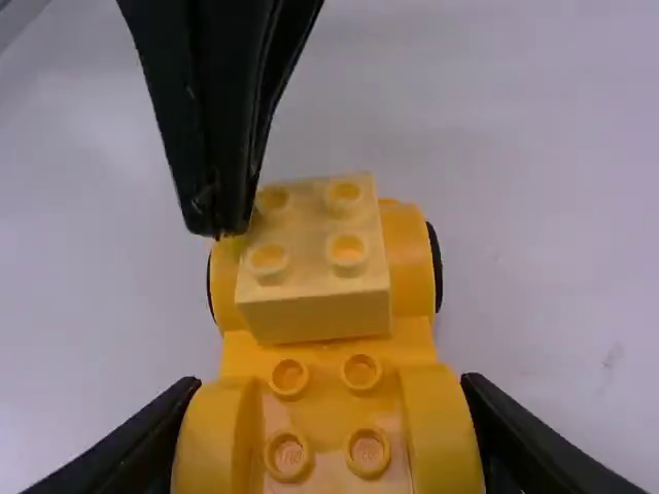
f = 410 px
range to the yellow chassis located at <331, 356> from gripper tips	10 mm
